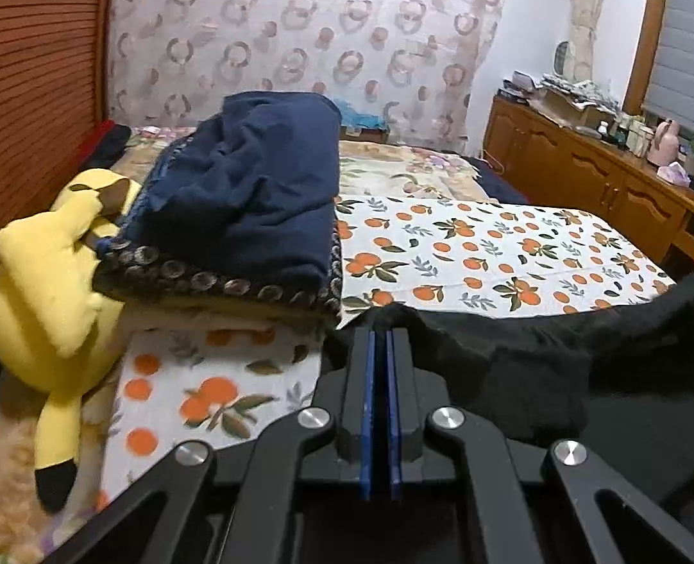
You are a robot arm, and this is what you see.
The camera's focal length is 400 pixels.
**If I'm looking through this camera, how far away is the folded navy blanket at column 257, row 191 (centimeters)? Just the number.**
28.0

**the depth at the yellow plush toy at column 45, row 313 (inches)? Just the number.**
14.2

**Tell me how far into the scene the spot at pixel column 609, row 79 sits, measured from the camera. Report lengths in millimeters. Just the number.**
1660

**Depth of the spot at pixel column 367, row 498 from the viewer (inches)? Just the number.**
2.6

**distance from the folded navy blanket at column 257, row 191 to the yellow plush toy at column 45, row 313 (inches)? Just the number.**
12.5

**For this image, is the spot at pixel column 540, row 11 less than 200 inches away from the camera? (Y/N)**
Y.

